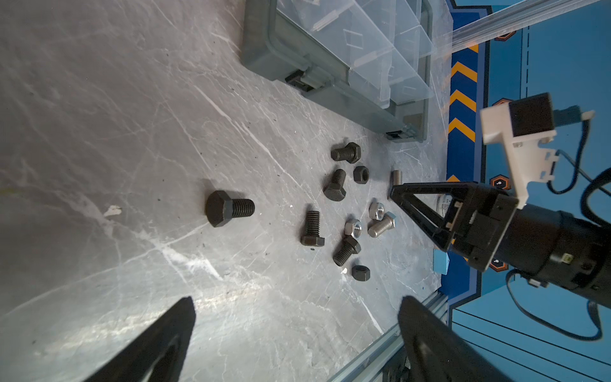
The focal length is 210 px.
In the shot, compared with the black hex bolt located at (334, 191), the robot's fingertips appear lower.
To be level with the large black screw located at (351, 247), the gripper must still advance 0.142 metres.
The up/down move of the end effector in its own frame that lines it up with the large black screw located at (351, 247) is 0.092 metres down.
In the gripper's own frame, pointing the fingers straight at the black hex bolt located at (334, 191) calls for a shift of 0.043 metres right and 0.023 metres down.
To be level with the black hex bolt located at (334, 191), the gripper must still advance 0.148 metres.
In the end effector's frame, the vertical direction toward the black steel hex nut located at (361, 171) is down.
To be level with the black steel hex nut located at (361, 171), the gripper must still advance 0.197 metres.
